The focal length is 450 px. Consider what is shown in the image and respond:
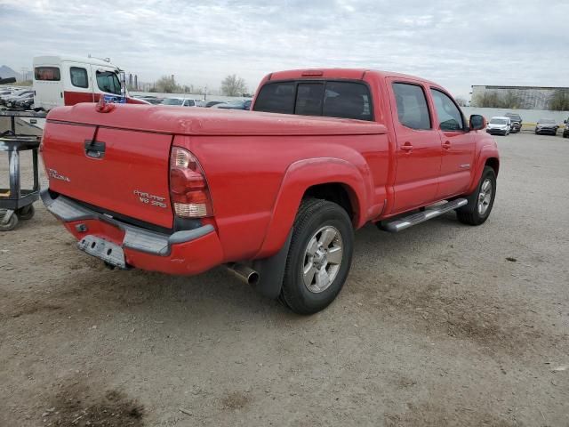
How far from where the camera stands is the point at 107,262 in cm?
297

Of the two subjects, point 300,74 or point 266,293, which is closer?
point 266,293

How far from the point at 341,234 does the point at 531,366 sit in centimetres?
157

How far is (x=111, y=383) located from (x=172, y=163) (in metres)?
1.35

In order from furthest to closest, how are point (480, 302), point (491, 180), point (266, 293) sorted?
1. point (491, 180)
2. point (480, 302)
3. point (266, 293)

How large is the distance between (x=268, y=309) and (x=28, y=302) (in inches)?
73.5

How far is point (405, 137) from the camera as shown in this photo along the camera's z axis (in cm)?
420

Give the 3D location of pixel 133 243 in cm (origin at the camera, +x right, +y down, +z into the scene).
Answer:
(-90, 18, 268)

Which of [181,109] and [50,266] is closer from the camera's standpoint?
[181,109]

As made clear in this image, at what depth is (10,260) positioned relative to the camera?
429 cm

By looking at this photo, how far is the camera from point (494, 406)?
2572mm

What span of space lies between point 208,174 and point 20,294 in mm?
2268

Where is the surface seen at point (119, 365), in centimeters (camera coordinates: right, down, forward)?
(-104, 95, 280)

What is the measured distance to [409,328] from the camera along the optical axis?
339 centimetres

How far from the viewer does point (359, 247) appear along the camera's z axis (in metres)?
5.17

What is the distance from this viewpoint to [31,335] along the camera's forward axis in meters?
3.05

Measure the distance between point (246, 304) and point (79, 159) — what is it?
1.68m

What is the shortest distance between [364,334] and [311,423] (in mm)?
1049

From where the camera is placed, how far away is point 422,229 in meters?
6.14

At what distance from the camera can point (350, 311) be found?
11.9 feet

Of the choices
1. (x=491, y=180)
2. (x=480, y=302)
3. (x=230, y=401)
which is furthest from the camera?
(x=491, y=180)

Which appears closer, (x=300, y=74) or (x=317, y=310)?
(x=317, y=310)

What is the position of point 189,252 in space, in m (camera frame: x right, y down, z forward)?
(-0.53, 0.22, 2.48)
